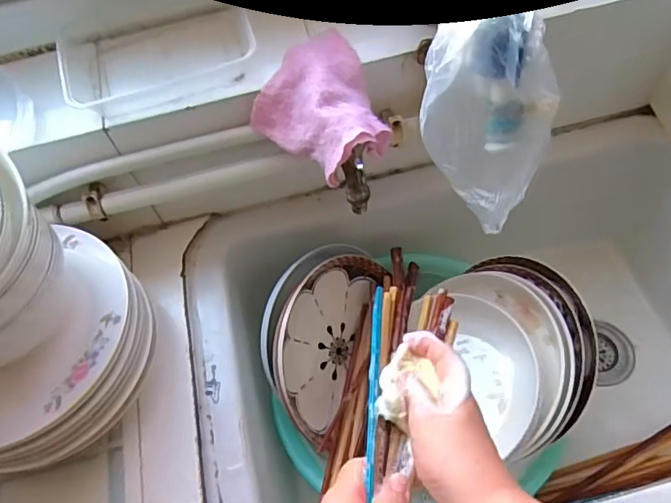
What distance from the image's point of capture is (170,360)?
51.2cm

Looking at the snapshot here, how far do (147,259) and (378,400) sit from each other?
12.38 inches

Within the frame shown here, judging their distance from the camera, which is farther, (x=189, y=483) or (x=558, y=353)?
(x=558, y=353)

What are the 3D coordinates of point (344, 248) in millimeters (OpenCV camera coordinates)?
(10, -4, 591)

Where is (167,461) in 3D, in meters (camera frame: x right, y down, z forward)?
(-0.144, 0.180, 0.464)

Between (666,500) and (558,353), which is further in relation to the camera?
(558,353)

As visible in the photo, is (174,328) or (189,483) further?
(174,328)

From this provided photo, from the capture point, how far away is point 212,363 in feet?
1.686

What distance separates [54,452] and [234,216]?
11.30 inches

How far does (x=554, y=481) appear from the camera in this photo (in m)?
0.563

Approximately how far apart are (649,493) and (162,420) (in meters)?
0.412

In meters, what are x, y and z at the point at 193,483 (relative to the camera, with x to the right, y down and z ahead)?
(-0.118, 0.194, 0.452)

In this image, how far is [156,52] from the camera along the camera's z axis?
0.531m

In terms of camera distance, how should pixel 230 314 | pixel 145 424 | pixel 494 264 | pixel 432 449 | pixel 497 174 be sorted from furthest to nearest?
pixel 494 264
pixel 230 314
pixel 145 424
pixel 497 174
pixel 432 449

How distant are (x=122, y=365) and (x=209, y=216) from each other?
21.7 centimetres

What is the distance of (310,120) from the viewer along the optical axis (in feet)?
1.521

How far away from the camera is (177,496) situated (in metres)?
0.447

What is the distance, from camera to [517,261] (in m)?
0.586

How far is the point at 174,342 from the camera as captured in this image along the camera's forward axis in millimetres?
519

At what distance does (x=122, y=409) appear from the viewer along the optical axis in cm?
45.4

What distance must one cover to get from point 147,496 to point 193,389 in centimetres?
9.3

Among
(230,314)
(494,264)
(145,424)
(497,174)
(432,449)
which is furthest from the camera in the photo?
(494,264)

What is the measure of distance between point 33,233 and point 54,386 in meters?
0.121
